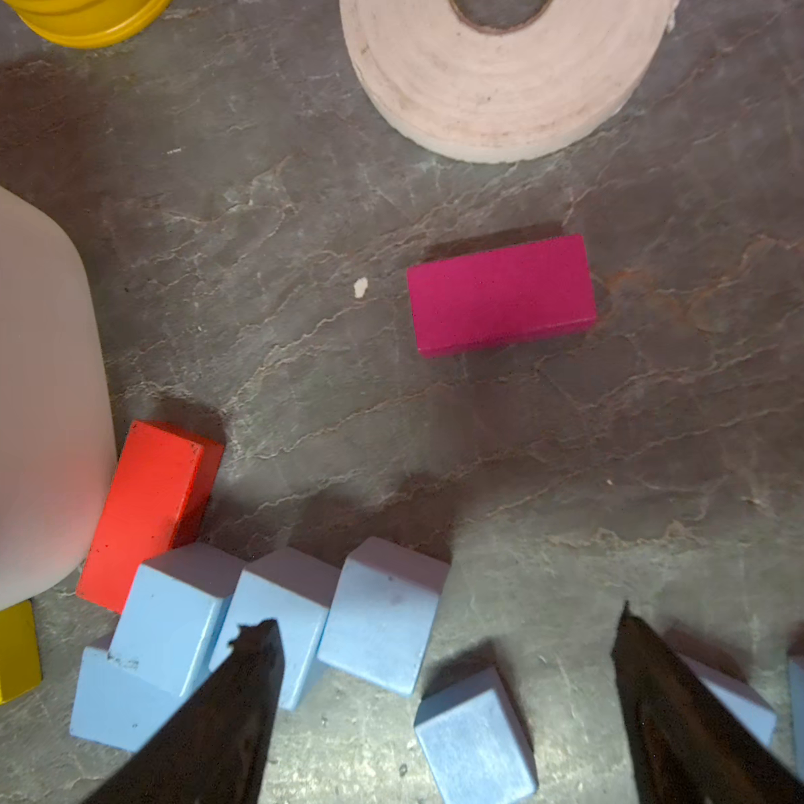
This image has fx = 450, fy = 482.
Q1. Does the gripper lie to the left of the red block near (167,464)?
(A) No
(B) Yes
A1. A

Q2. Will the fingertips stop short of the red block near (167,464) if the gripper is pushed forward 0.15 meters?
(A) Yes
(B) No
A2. B

